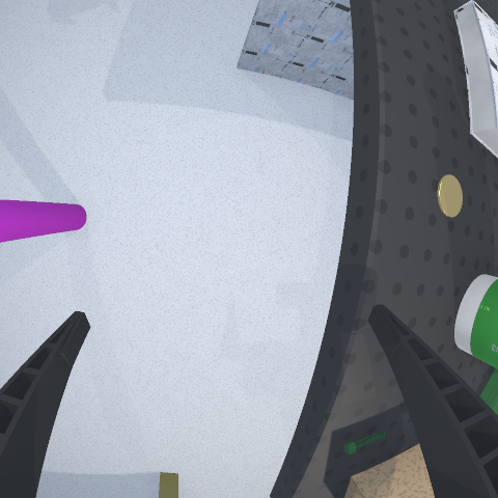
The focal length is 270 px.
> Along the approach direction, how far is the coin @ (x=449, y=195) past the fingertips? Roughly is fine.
approximately 0.05 m
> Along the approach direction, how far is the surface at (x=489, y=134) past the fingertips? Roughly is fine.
approximately 0.06 m
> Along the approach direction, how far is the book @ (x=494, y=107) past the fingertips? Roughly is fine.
approximately 0.06 m
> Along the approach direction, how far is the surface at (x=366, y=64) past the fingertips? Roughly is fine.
approximately 0.08 m
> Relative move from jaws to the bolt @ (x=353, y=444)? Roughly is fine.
right: 0.07 m; down: 0.10 m; back: 0.02 m
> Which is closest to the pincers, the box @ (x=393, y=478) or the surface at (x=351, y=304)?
the surface at (x=351, y=304)
